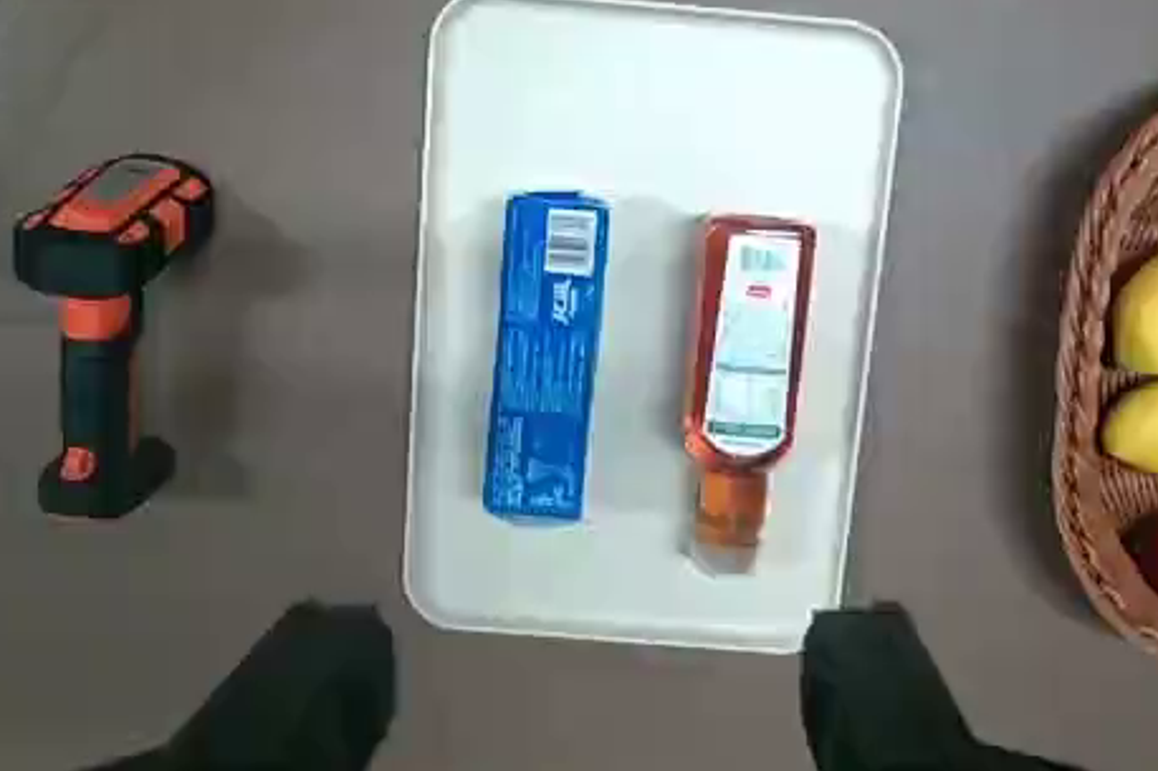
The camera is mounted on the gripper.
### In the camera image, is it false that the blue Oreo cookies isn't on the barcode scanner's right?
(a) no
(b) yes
(b)

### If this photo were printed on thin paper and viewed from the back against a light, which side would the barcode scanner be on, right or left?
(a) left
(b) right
(b)

